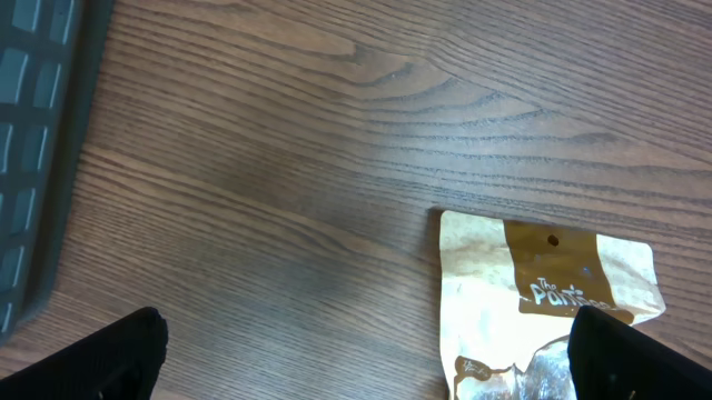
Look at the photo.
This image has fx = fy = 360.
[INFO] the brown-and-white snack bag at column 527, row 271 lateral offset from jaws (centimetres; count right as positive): 11.5
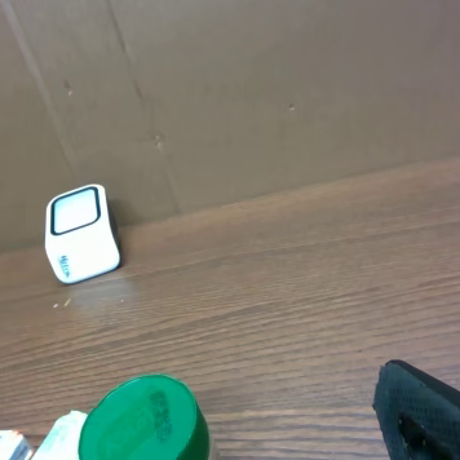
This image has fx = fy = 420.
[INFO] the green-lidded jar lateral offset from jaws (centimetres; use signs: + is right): -1.7
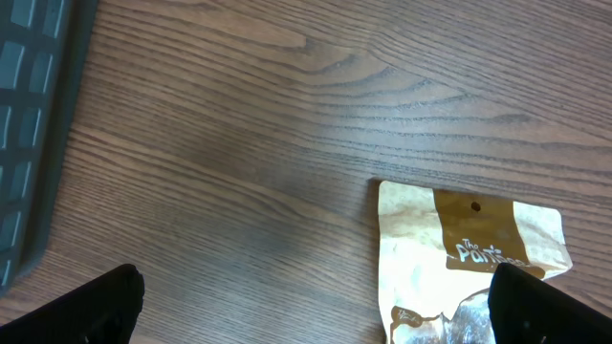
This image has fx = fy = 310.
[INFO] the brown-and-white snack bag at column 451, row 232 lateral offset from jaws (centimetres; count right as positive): 11.3
